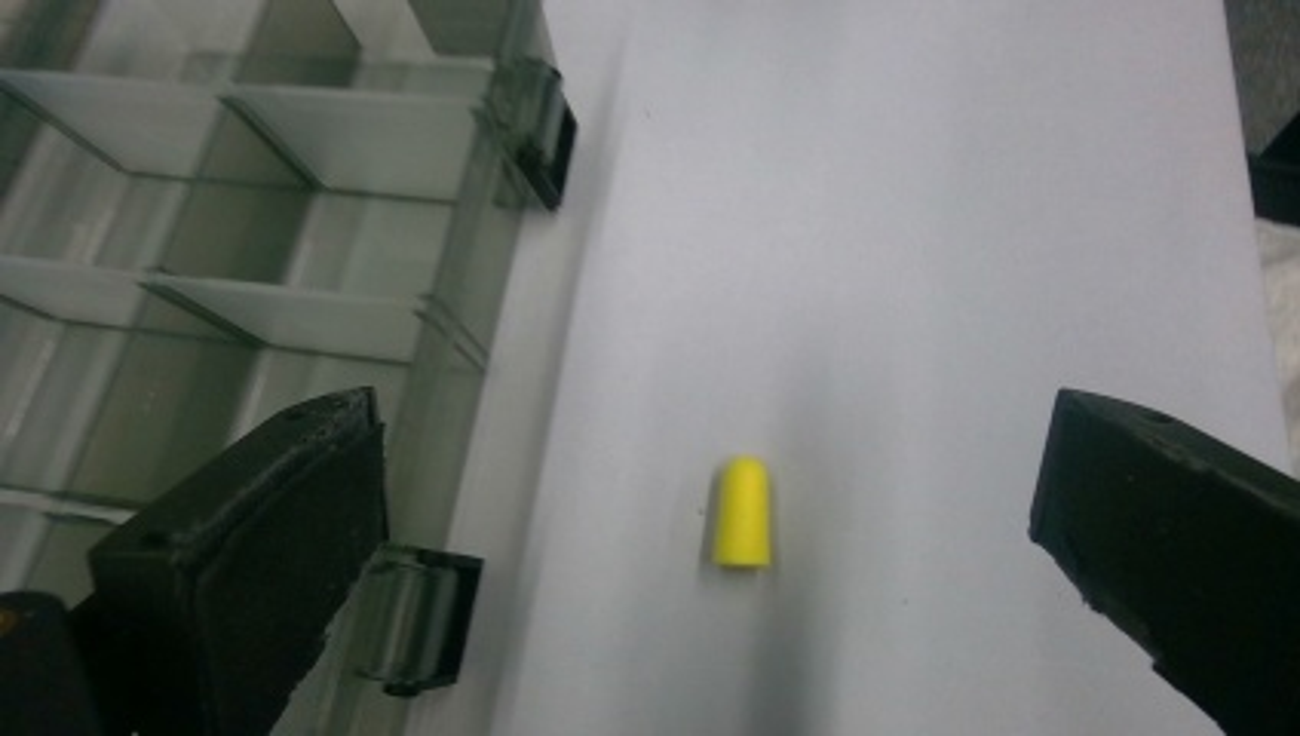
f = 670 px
The length of the small yellow earplug at column 743, row 535 is what (cm)? Number only.
2.4
how wide would u say the small yellow earplug at column 743, row 535 is
Measure in cm. Number only.
1.1
What is the depth value of the small yellow earplug at column 743, row 535 (cm)? Number only.
14.4
